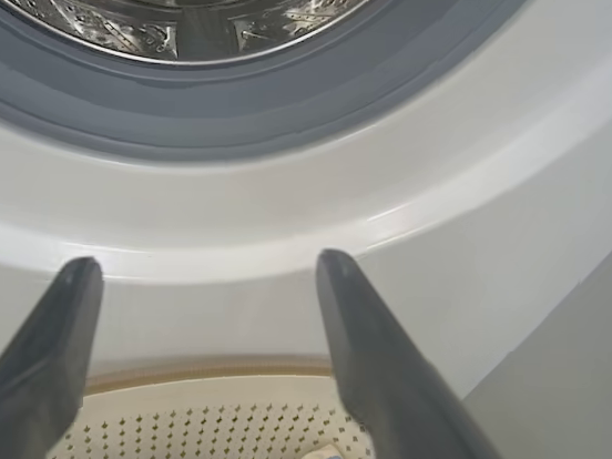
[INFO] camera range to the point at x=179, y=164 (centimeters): 27.2
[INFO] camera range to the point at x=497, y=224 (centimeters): 33.1
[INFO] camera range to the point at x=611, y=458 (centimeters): 56.9
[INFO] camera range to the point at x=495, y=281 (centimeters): 38.1
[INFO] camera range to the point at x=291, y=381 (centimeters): 40.0
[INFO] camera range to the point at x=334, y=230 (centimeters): 32.6
